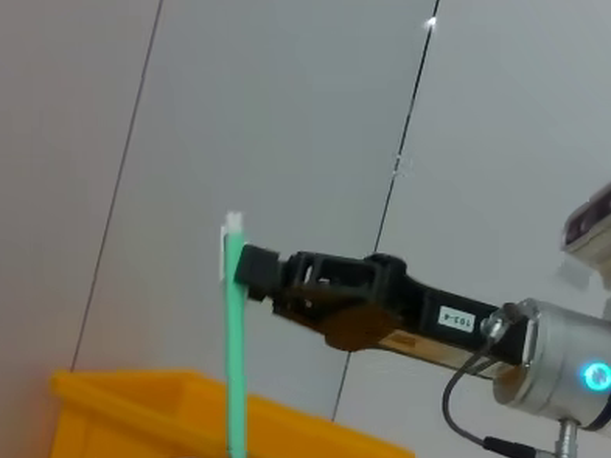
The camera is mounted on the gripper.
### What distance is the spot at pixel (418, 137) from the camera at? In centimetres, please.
~95.4 centimeters

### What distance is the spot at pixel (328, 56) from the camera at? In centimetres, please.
~80.6 centimeters

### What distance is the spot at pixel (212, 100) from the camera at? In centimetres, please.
~67.8 centimeters

